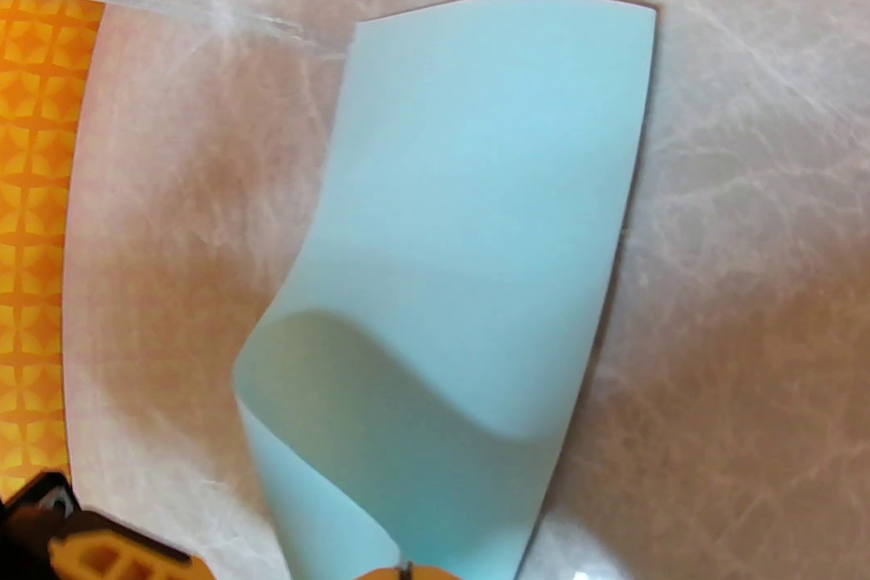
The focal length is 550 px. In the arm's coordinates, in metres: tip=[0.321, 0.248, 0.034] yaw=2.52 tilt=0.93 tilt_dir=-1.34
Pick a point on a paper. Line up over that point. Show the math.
Paper: pixel (410, 373)
Going straight down, the gripper lands at: (501, 529)
Error right in the image ≈ -0.028 m
Error up in the image ≈ 0.034 m
Image right, in the arm's axes = (cos(yaw), sin(yaw)) = (cos(2.52), sin(2.52)) = (-0.813, 0.582)
Image up, in the arm's axes = (-sin(yaw), cos(yaw)) = (-0.582, -0.813)
Move = error right × image right + error up × image up = -0.028 × (-0.813, 0.582) + 0.034 × (-0.582, -0.813) = (0.003, -0.044) m
New position = tip + move = (0.321, 0.248) + (0.003, -0.044) = (0.324, 0.204) m
Distance to move = √(0.003² + (-0.044)²) = 0.044 m
Lined up to begin with (within 0.02 m)? 0.044 ≥ 0.02, so no
